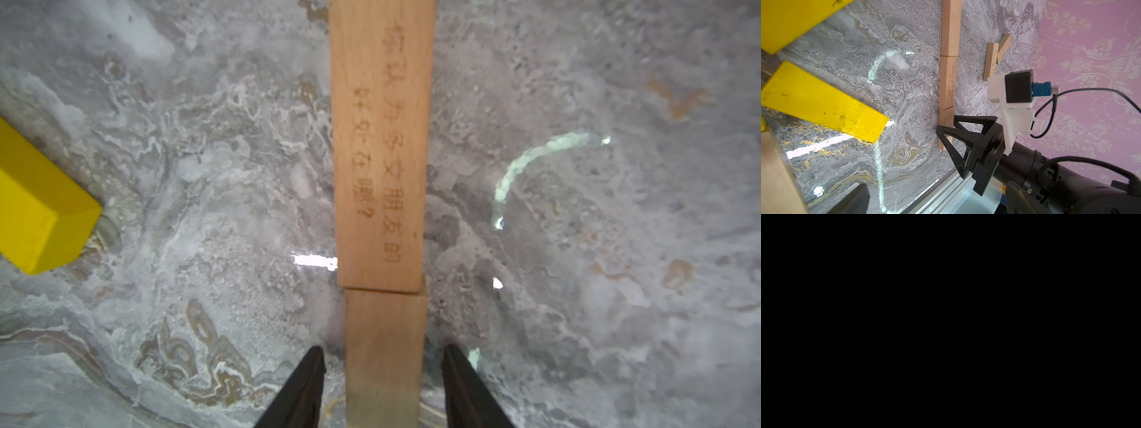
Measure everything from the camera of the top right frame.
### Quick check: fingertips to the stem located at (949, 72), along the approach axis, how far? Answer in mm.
Around 148 mm

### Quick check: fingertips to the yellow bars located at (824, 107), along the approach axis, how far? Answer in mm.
Around 38 mm

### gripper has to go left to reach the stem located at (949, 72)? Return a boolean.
False

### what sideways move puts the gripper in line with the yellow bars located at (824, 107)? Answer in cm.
8.9 cm left

